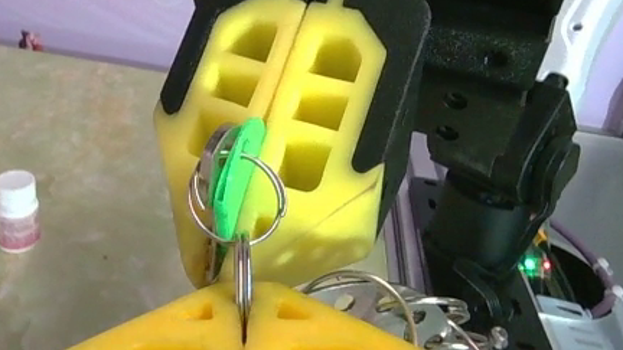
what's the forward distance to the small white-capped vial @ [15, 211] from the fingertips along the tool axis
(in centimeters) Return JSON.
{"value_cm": 21.8}
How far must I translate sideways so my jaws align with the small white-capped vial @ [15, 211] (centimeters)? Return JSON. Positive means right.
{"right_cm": -15.2}
